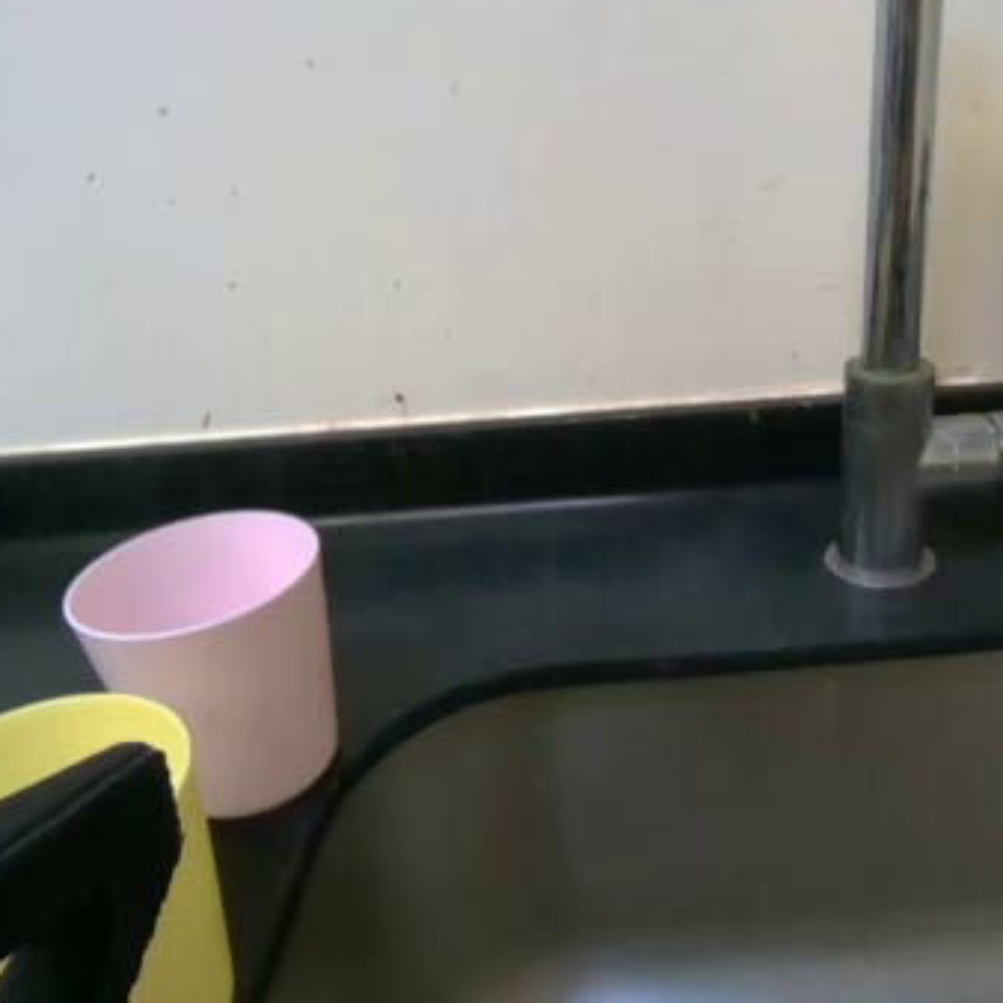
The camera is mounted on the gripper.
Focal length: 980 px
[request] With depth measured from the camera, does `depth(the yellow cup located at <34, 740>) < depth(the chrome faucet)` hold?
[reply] yes
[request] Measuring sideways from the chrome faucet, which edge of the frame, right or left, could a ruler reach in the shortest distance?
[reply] right
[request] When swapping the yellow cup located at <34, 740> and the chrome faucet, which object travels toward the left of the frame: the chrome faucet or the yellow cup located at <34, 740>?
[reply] the chrome faucet
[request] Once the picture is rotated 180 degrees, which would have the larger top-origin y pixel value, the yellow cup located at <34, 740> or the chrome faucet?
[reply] the chrome faucet
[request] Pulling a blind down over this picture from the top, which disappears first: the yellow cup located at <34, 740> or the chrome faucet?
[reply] the chrome faucet
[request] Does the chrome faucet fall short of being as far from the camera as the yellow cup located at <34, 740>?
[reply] no
